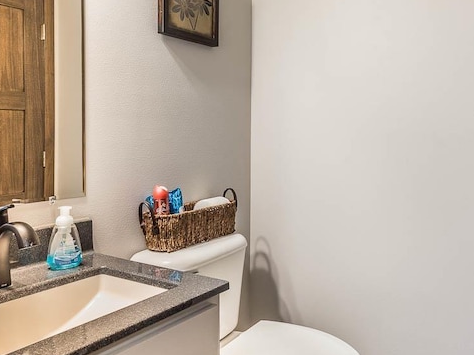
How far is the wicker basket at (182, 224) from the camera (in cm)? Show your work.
Opposite edges: (140, 226), (236, 211)
Actual size ≈ 33.4 cm
Apparent size = √((236 − 140)² + (226 − 211)²) = 97 px
Focal length ≈ 460 px
Distance = focal length × actual size / apparent size = 460 × 33.4 / 97 = 158.4 cm
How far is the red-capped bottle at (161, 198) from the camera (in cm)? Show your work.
Opposite edges: (160, 185), (161, 216)
Actual size ≈ 10.4 cm
Apparent size = √((161 − 160)² + (216 − 185)²) = 31 px
Distance = focal length × actual size / apparent size = 460 × 10.4 / 31 = 154.3 cm
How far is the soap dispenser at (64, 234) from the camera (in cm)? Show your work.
Opposite edges: (63, 206), (63, 271)
Actual size ≈ 17.5 cm
Apparent size = 271 − 206 = 65 px
Distance = focal length × actual size / apparent size = 460 × 17.5 / 65 = 123.8 cm
